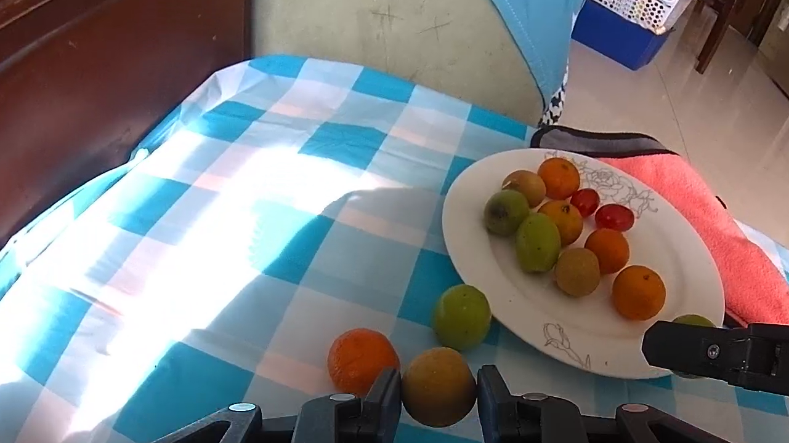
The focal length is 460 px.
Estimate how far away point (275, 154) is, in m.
0.317
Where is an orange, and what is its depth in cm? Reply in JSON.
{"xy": [358, 357], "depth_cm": 19.4}
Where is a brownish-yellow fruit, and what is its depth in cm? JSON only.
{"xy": [577, 271], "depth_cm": 25.6}
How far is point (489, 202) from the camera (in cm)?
28.4
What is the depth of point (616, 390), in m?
0.235
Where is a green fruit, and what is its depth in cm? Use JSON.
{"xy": [461, 315], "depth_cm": 21.9}
